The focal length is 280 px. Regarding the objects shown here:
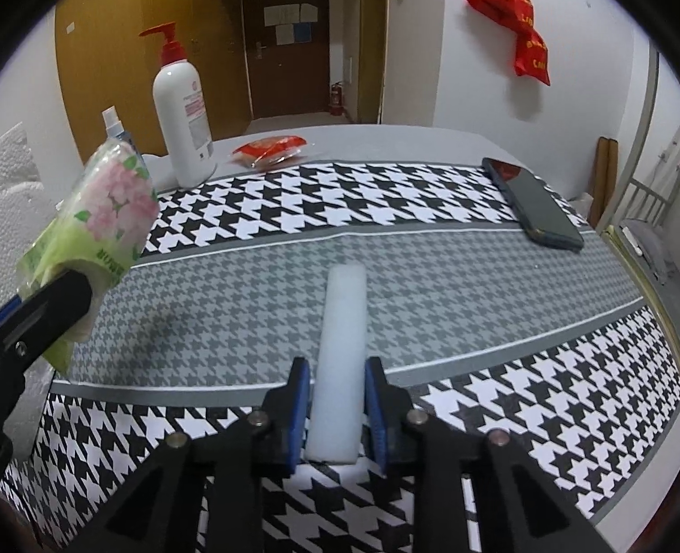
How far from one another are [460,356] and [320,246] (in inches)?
4.58

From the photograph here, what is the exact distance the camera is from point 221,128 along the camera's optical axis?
1936mm

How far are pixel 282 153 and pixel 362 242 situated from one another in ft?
0.51

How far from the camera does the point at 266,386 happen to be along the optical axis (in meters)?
0.12

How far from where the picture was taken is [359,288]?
15.5 centimetres

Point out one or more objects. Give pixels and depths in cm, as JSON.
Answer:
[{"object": "white foam bar", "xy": [341, 349], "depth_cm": 12.6}]

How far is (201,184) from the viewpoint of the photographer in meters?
0.27

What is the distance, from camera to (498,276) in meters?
0.17

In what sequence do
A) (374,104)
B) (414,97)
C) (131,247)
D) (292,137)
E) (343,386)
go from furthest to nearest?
(374,104) > (414,97) > (292,137) > (343,386) > (131,247)

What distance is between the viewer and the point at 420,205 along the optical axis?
0.23 m

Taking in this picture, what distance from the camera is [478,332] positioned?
0.14m

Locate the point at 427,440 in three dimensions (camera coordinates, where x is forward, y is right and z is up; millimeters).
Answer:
(66, 25, -47)

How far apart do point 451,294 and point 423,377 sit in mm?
60

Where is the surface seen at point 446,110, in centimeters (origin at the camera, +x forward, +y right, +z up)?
(102.8, 48.7, 77.2)

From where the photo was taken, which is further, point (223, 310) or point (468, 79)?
point (468, 79)

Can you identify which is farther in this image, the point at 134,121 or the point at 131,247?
the point at 134,121

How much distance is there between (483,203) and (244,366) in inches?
9.98

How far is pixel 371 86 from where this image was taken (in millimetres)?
2122
